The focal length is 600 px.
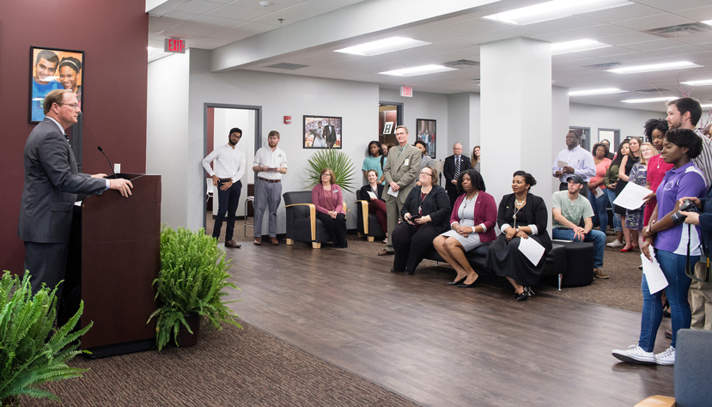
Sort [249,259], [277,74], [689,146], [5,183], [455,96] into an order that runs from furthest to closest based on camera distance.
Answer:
1. [455,96]
2. [277,74]
3. [249,259]
4. [5,183]
5. [689,146]

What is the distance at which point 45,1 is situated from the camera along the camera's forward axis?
613cm

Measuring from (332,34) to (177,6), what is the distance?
1810mm

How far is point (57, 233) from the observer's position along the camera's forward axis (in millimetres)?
3883

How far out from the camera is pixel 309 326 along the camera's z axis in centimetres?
474

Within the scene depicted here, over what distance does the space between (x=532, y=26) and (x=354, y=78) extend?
4.98m

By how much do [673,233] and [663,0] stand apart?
3087 mm

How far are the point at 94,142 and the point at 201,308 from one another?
10.7ft

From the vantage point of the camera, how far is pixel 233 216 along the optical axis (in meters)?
9.20

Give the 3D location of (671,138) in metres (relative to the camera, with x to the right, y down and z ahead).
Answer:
(1.90, -0.39, 3.59)

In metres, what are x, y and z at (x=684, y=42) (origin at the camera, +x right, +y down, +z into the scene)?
(4.21, -2.06, 7.64)

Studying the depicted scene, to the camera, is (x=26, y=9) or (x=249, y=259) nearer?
(x=26, y=9)

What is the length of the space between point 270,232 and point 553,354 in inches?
246

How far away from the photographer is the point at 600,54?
8523mm

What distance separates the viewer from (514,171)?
6.92 metres

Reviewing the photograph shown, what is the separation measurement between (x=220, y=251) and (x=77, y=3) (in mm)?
3693

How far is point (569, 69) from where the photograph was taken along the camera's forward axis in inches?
389

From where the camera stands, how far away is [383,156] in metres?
11.4

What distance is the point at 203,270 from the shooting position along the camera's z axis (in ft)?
13.1

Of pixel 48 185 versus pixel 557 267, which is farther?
pixel 557 267

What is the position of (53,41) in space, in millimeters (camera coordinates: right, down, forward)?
(-3126, -1674, 6168)

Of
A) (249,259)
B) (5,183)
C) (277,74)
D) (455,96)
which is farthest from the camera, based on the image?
(455,96)

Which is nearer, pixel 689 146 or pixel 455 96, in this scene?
pixel 689 146
